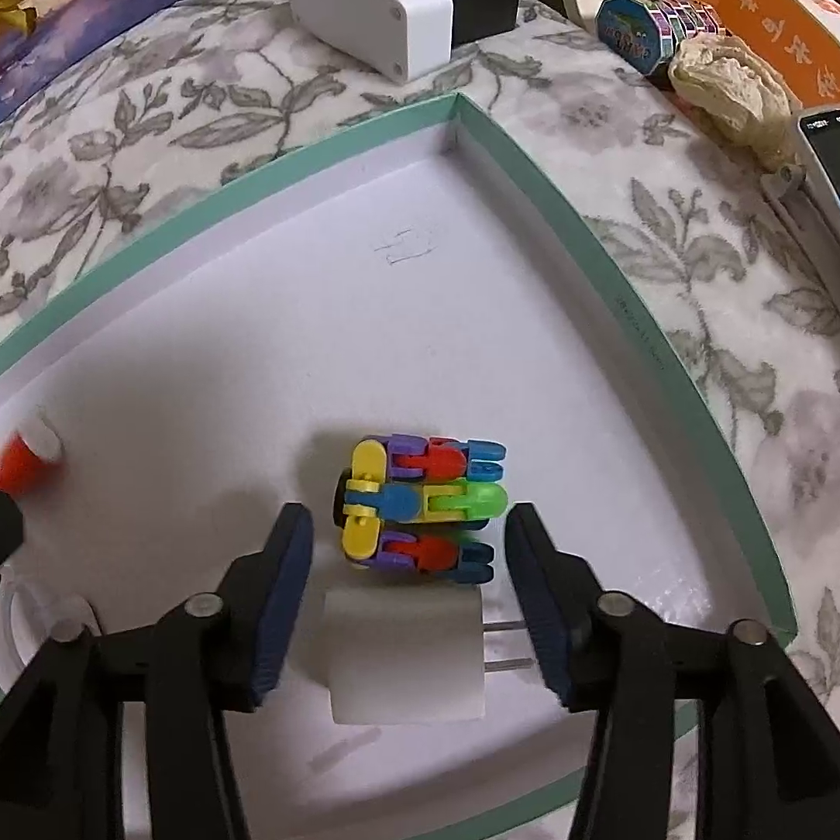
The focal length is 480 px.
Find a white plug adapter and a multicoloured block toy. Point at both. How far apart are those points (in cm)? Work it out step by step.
White plug adapter: pixel (408, 658), depth ≈ 11.1 cm
Multicoloured block toy: pixel (424, 506), depth ≈ 11.3 cm
Offset in the image plane ≈ 4.2 cm
Depth offset = 11.3 − 11.1 = 0.2 cm
Total distance = √(offset in the image plane² + depth offset²) = √(4.2² + 0.2²) = 4.2 cm
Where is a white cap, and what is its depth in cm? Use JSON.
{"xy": [43, 438], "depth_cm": 15.2}
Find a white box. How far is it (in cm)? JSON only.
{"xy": [368, 16], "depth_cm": 18.0}
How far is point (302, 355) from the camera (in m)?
0.17
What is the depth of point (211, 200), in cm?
15.6
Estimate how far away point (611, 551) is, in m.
0.14
